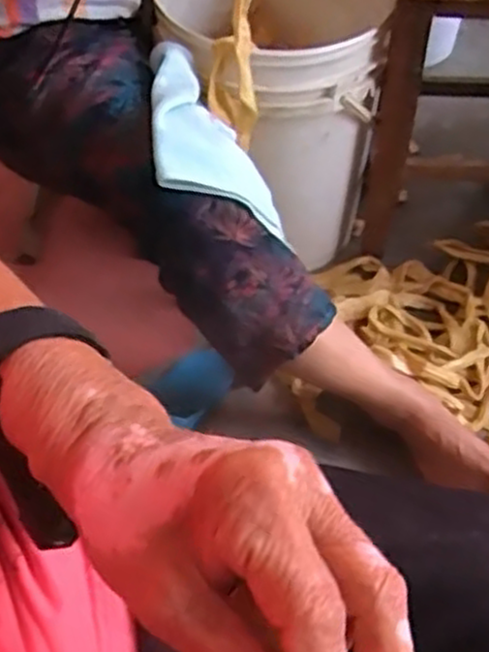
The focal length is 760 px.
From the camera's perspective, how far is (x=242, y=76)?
0.82 m

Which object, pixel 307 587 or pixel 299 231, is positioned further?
pixel 299 231

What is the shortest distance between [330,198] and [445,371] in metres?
0.28

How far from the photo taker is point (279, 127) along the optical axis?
2.918 ft

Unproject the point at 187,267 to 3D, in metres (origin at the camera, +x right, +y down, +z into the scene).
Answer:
(-0.053, -0.055, 0.718)

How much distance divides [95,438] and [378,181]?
88.4 cm

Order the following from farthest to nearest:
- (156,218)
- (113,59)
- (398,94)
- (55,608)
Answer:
(398,94)
(113,59)
(156,218)
(55,608)

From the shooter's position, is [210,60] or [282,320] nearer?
[282,320]

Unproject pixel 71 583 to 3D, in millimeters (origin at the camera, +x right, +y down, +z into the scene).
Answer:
(-81, 121, 358)

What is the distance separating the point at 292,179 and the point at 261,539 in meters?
0.79

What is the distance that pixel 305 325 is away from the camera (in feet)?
2.51

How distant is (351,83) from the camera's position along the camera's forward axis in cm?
86.8

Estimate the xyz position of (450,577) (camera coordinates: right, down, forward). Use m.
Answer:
(0.109, 0.132, 0.390)

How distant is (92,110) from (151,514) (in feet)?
1.96

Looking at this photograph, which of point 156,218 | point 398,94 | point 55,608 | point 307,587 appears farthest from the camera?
point 398,94

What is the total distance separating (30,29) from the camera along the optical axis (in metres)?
0.82

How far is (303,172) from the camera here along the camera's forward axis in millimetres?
955

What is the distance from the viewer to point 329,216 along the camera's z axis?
104.6 centimetres

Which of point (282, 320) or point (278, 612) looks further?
point (282, 320)

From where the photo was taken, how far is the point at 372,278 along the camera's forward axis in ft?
3.60

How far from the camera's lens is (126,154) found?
2.257 ft

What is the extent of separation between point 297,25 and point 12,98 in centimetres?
47.1

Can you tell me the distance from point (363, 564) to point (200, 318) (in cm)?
56.7
